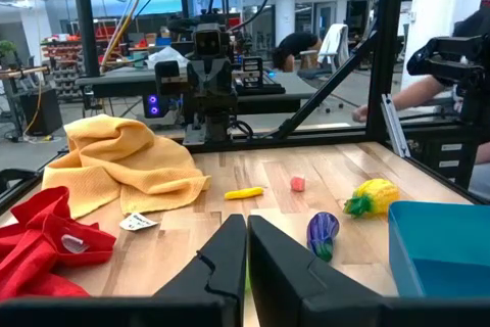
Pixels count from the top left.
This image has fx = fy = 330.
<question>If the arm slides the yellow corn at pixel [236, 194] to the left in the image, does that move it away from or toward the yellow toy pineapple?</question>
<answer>away from</answer>
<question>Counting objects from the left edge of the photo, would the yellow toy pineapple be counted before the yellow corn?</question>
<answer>no</answer>
